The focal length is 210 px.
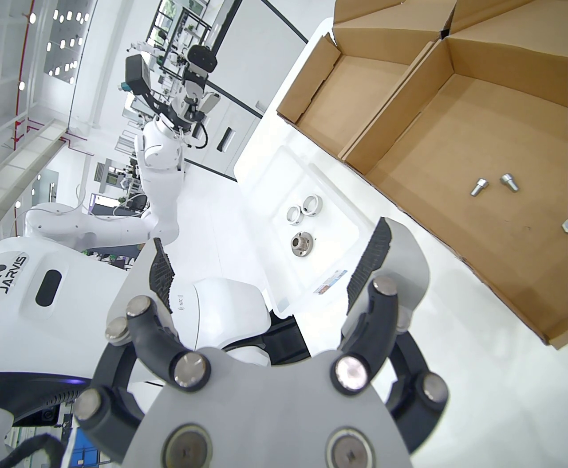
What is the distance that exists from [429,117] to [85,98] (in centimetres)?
760.5

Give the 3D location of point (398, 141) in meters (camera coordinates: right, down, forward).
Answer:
(0.218, -0.143, 0.347)

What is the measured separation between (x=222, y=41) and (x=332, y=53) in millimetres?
503

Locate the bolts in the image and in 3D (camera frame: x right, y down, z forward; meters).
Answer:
(479, 185), at (0.258, -0.049, 0.239)

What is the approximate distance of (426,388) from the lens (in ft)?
0.20

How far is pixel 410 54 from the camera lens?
1.112 ft

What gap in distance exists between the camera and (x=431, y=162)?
11.75 inches

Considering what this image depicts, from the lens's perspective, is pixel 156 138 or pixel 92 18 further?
pixel 92 18

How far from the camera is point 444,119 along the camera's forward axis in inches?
11.61

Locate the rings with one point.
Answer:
(301,209)

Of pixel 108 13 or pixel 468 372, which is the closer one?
pixel 468 372

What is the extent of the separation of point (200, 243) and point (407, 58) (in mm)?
3226

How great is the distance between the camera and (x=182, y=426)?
47 millimetres

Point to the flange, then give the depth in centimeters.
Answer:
(301,242), 44.2 centimeters

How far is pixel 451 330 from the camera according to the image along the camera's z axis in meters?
0.23

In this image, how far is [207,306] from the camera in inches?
18.75

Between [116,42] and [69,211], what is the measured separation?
21.717ft

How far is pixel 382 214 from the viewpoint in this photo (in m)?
0.34

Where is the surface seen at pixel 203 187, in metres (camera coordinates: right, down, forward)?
(-1.156, -0.662, 3.675)

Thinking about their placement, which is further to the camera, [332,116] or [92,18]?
[92,18]
